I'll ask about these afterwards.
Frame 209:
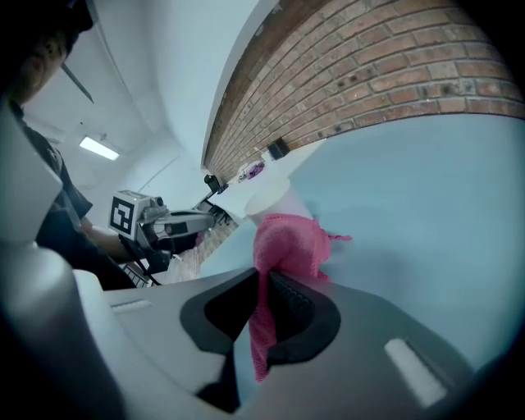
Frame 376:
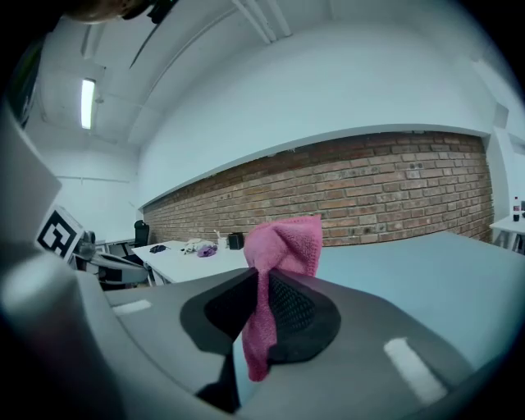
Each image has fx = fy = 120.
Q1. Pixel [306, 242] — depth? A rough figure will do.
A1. 102 mm.

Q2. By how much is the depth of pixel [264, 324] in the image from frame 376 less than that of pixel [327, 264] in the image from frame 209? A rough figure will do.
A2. 43 mm.

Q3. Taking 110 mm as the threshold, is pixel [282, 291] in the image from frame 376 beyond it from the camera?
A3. No.

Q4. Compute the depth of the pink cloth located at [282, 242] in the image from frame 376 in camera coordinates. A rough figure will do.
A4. 108 mm.

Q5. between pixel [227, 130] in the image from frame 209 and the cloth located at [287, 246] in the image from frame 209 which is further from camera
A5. Pixel [227, 130] in the image from frame 209.

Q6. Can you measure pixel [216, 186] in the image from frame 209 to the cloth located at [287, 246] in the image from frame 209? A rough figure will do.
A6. 2925 mm.

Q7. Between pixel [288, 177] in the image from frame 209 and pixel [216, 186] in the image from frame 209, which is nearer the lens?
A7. Pixel [288, 177] in the image from frame 209.

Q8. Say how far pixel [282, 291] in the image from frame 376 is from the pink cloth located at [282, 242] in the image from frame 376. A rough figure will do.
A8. 41 mm.

